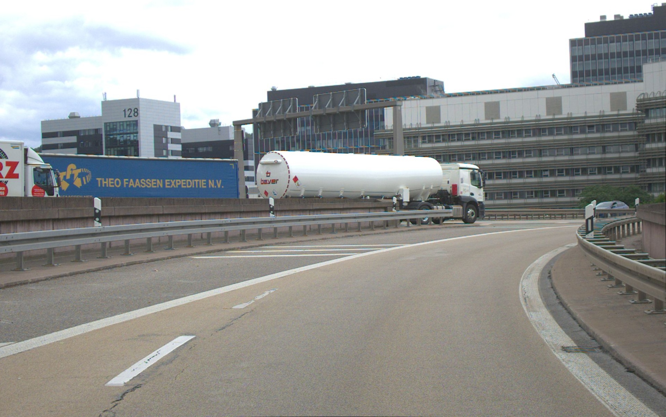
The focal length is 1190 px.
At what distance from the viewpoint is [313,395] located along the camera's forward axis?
894 cm

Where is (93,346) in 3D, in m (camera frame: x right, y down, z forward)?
(-2.30, 1.37, 11.51)

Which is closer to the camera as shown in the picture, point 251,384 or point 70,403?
point 70,403

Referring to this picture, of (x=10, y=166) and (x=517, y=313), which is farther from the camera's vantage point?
(x=10, y=166)

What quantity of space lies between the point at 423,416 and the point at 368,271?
573 inches

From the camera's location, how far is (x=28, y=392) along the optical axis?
352 inches

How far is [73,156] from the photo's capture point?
61.4 metres

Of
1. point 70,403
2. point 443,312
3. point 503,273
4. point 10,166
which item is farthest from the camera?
point 10,166

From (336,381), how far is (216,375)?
1.01 m

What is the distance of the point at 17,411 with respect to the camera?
8.15m

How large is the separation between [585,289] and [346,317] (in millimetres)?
4997

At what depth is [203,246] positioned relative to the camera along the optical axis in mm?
29280

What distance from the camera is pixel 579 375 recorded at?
10.1 metres

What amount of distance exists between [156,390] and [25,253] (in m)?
11.3

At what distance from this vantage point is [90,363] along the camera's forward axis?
34.3ft

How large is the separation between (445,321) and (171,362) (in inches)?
184

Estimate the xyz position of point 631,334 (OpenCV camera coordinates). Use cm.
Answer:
(309, 133, 1222)

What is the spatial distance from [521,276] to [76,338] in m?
11.5

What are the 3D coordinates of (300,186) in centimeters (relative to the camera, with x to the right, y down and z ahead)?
(-130, -76, 5210)

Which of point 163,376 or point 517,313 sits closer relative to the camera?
point 163,376

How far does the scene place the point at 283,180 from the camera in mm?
51510

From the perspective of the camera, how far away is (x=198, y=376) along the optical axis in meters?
9.80

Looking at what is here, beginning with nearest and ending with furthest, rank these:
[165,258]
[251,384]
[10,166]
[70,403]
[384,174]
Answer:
[70,403]
[251,384]
[165,258]
[10,166]
[384,174]
